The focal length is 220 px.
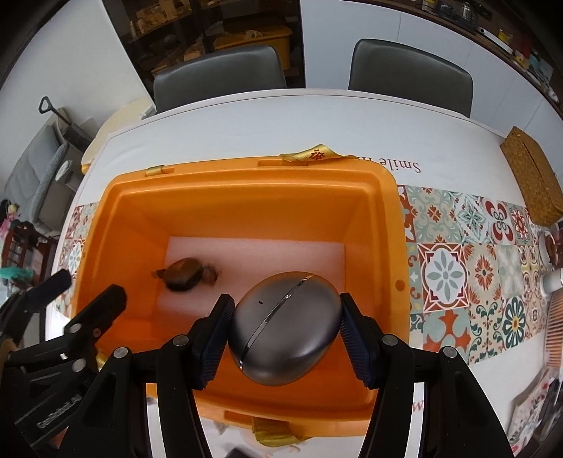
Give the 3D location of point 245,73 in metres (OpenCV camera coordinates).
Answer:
(-0.098, -0.422, 0.413)

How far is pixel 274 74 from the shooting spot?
412 millimetres

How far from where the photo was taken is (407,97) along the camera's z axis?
413mm

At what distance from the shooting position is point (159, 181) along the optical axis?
0.586 ft

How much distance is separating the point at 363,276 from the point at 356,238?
1.72 inches

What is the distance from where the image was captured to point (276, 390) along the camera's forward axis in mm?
147

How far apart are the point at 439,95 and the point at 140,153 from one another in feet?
2.627

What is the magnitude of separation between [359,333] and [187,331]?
0.247 metres

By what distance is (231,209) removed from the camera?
0.703 feet

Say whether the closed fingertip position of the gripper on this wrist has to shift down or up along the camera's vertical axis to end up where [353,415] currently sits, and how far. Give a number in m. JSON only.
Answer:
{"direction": "down", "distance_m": 0.067}

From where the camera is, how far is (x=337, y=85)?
0.760 m

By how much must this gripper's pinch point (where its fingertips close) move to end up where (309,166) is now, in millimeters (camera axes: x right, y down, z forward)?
(17, -95, 28)

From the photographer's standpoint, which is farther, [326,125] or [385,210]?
[326,125]

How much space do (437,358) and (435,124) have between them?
1.757 ft

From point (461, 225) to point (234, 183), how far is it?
13.90 inches

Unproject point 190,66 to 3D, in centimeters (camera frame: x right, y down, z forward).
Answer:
(-25.2, -46.7, 39.2)

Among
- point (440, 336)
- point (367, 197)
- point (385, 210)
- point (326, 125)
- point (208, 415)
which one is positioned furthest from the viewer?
point (326, 125)

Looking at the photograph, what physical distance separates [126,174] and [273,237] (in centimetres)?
19.7

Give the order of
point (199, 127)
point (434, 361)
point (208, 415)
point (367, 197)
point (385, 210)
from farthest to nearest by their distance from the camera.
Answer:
1. point (199, 127)
2. point (367, 197)
3. point (385, 210)
4. point (208, 415)
5. point (434, 361)

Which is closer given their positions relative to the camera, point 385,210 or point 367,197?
point 385,210

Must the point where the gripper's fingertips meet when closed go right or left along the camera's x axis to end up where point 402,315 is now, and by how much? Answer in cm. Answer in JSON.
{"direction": "right", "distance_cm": 7.0}

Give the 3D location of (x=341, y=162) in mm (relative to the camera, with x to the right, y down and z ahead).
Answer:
(44, -62, 156)

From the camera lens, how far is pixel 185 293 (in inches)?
10.59

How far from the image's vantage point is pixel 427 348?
0.220 meters

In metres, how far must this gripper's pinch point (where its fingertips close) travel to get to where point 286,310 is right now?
0.037

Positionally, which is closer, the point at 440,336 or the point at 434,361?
the point at 434,361

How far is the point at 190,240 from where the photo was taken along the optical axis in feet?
0.970
